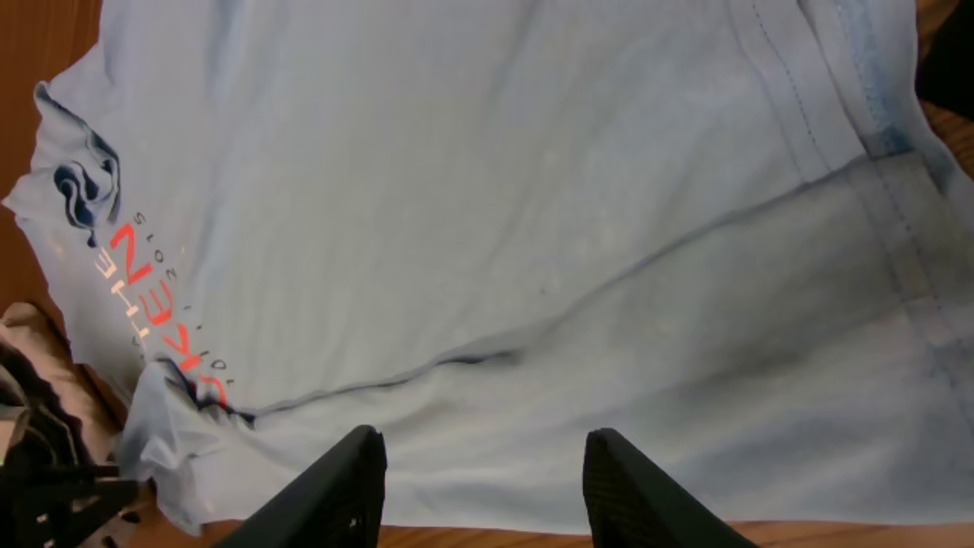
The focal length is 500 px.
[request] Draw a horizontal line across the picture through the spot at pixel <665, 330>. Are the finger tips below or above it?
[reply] below
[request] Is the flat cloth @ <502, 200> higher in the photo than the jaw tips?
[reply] yes
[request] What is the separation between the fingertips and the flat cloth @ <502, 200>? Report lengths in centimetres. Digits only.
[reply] 13.0
